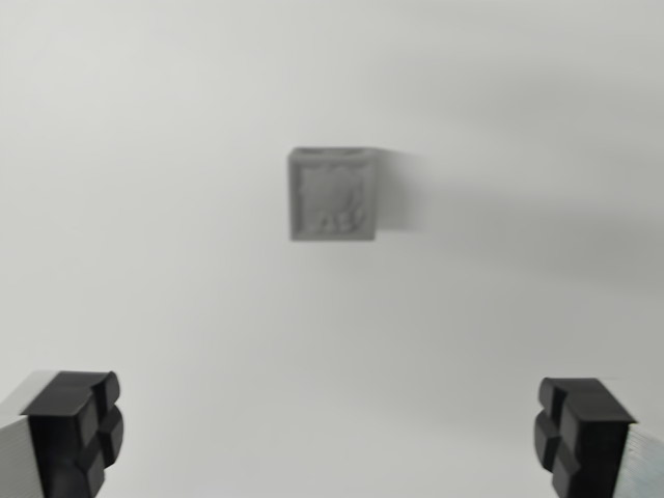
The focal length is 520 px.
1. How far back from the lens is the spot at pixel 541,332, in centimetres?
39.8
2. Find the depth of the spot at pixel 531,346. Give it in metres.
0.401
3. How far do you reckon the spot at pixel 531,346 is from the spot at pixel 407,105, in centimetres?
20.3
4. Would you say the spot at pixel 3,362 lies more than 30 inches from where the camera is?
Nope.
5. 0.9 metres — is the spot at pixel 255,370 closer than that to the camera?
Yep.
